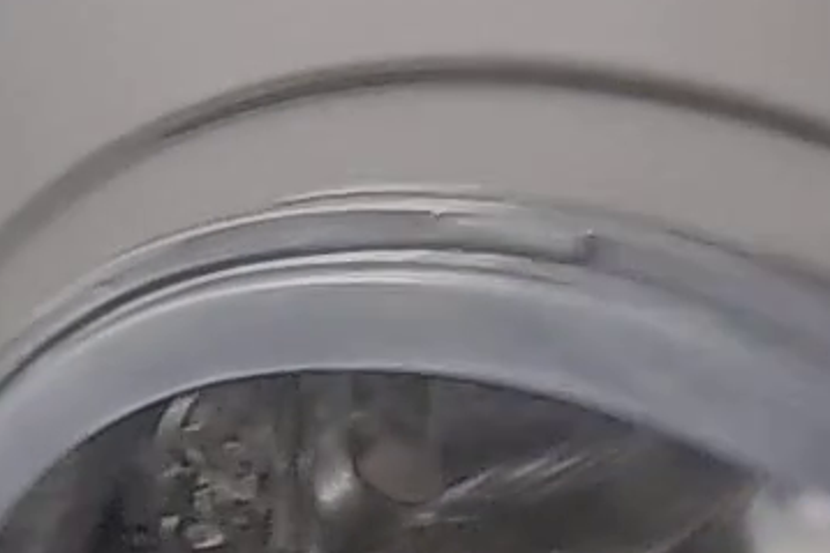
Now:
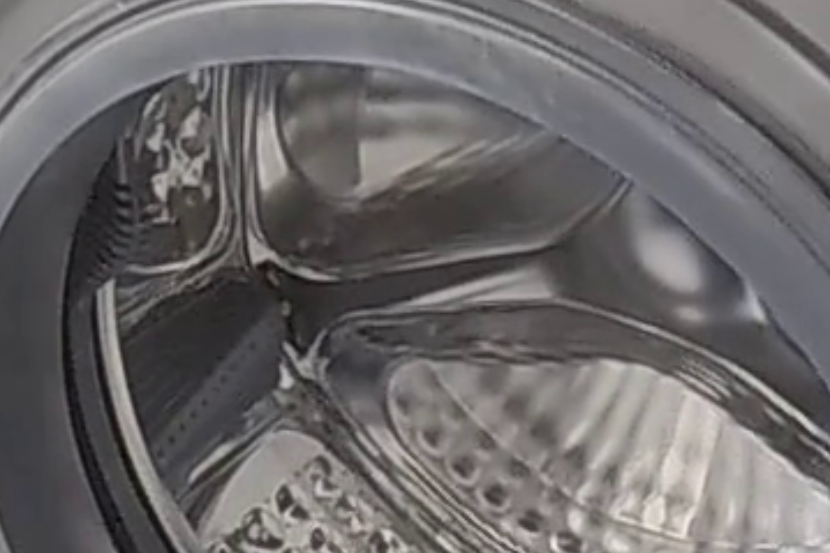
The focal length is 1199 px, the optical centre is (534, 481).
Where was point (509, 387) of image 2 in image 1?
out of view
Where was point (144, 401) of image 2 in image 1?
out of view
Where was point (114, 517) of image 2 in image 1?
out of view
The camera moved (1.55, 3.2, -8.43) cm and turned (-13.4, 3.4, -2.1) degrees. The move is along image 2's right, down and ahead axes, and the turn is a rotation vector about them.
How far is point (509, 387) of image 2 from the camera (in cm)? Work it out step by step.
Match in image 1: out of view, so can't triangulate
Depth ~ 63.1 cm
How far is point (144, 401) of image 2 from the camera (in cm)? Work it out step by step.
Match in image 1: out of view, so can't triangulate
Depth ~ 44.4 cm
